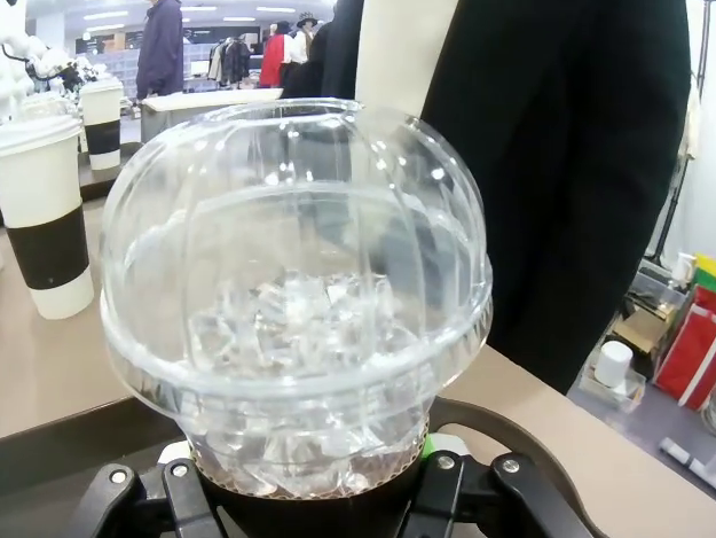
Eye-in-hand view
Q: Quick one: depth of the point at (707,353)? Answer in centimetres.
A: About 127 centimetres
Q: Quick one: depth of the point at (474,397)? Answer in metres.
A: About 0.26 metres
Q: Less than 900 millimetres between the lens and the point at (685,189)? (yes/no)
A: No
